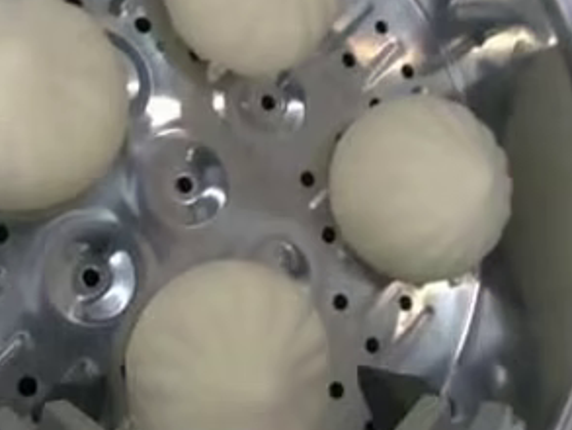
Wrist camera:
Q1. camera to point (424, 188) distance pls
A1. 24.8 cm.

Q2. Give me the range from the camera to point (356, 344).
A2. 27.4 cm.

Q3. Point (530, 280) is how far from the camera?
A3. 26.1 cm.

